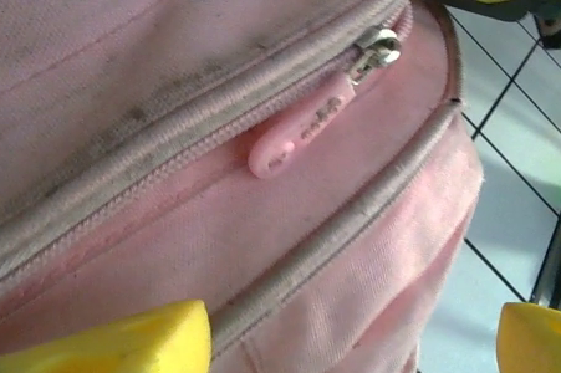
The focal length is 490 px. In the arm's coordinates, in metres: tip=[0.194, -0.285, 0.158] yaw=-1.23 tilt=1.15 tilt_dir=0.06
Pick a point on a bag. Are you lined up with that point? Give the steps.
Bag: pixel (185, 124)
Going straight down, the gripper lands at: (275, 359)
Gap right in the image ≈ -0.038 m
Gap up in the image ≈ 0.033 m
Image right, in the arm's axes = (cos(yaw), sin(yaw)) = (cos(-1.23), sin(-1.23)) = (0.334, -0.942)
Image up, in the arm's axes = (-sin(yaw), cos(yaw)) = (0.942, 0.334)
Move = gap right · image right + gap up · image up = -0.038 · (0.334, -0.942) + 0.033 · (0.942, 0.334) = (0.018, 0.047) m
Target = tip + move = (0.194, -0.285) + (0.018, 0.047) = (0.212, -0.238) m
Length of the move = √(0.018² + 0.047²) = 0.050 m
Lined up (within 0.02 m)? 0.050 ≥ 0.02, so no
